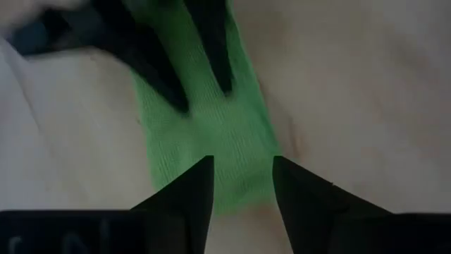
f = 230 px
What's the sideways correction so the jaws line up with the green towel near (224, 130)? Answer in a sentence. The lateral offset of the green towel near (224, 130) from the gripper fingertips is 0.5 inches left.
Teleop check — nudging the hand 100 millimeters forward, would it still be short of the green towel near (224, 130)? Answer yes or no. No
